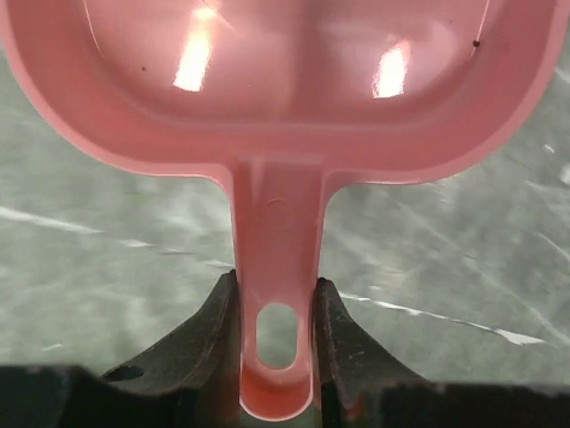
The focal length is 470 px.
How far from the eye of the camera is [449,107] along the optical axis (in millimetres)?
145

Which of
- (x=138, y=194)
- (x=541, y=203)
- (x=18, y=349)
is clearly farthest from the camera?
(x=18, y=349)

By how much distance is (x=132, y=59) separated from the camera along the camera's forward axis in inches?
5.83

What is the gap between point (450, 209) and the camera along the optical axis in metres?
0.203

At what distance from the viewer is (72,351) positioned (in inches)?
10.61

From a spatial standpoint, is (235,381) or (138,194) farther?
(138,194)

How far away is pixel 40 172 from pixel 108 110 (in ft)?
0.326

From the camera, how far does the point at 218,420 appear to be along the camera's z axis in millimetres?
92

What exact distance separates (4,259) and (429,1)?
0.759 ft

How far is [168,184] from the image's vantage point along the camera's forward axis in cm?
21.4

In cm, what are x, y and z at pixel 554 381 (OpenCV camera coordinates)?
(14.3, 8.9, 23.8)

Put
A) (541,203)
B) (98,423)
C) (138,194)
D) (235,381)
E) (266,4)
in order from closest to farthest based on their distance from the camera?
(98,423)
(235,381)
(266,4)
(541,203)
(138,194)

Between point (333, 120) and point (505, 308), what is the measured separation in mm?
136

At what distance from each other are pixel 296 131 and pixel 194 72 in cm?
3.8

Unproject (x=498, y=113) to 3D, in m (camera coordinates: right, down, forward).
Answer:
(0.057, -0.027, 0.124)

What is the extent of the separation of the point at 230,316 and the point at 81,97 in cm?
7.7

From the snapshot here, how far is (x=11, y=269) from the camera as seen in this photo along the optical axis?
0.248 meters

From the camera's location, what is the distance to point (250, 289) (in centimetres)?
13.9

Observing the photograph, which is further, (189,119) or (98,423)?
(189,119)

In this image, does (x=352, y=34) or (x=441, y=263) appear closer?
(x=352, y=34)

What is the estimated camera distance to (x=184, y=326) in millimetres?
102

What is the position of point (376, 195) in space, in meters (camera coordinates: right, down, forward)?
(0.040, -0.008, 0.204)

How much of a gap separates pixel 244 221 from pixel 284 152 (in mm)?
23
